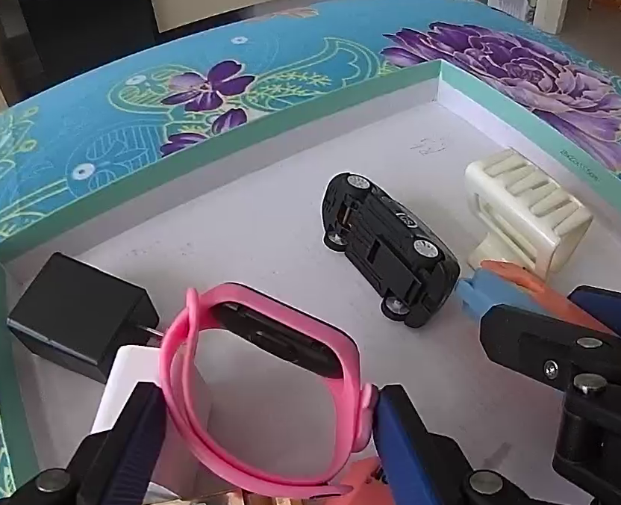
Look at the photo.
Q: Say the depth of the surface at <119, 46>. No need to be exact.
A: 108cm
Q: Distance between the surface at <120, 391> and the surface at <77, 19> please
No need to be exact.
A: 119cm
Q: Work out how far the surface at <80, 166> is from the surface at <69, 365>. No need to be exact.
A: 14cm
Q: How far off is the surface at <80, 166> from whoever took this picture? No need to be exact.
A: 26cm
Q: How far is the surface at <119, 46> away from the surface at <12, 138>? No need to be exact.
A: 97cm
Q: Work out how far the surface at <28, 323> is from the camera's viewpoint. No need to be exact.
A: 16cm
Q: Quick one: depth of the surface at <69, 365>? No need to be exact.
A: 17cm
Q: What depth would a depth sensor at the camera report for the surface at <120, 391>? No need to be exact.
A: 13cm
